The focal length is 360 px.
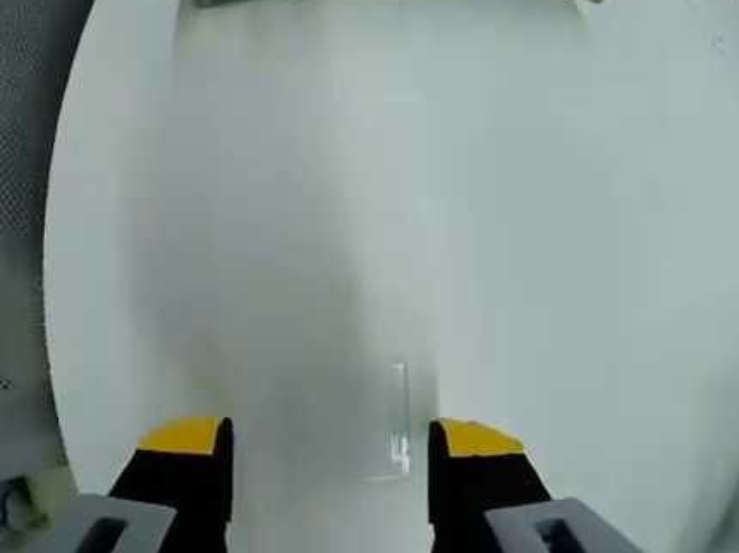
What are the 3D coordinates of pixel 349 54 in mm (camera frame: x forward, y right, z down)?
(145, -7, -102)

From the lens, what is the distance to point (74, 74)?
0.130 meters

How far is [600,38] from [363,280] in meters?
0.223

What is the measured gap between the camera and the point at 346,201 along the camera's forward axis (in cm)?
13.8

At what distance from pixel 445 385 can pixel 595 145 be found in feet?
0.461

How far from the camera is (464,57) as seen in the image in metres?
0.151

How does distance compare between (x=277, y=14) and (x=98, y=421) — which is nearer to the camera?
(x=98, y=421)

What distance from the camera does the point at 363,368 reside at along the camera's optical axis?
0.133m

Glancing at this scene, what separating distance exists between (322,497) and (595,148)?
20.5 cm

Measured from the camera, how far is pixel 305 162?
0.138 meters

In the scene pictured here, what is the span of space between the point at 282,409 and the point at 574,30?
263 millimetres

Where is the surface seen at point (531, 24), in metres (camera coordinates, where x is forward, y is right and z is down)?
(0.158, 0.099, -0.142)

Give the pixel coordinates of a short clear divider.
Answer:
[385,421]

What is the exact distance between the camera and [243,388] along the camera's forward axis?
12.8 cm

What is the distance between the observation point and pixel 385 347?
5.30 inches

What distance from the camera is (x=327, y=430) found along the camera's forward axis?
0.426ft
